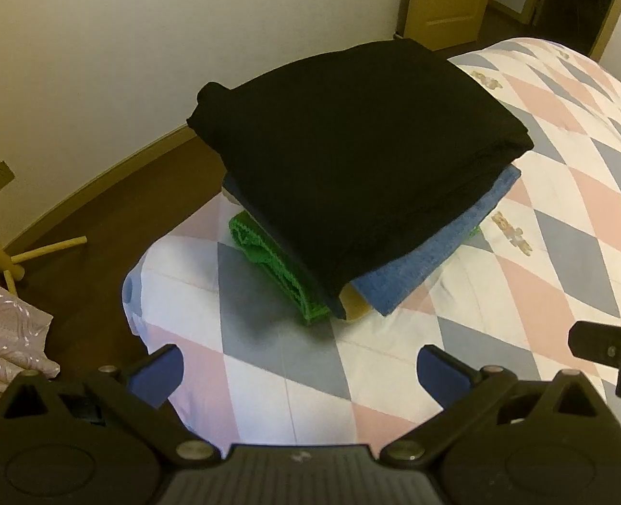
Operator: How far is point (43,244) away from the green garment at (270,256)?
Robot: roughly 1181 millimetres
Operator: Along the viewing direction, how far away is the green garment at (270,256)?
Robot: 398 millimetres or so.
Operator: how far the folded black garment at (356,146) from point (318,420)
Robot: I get 257 millimetres.
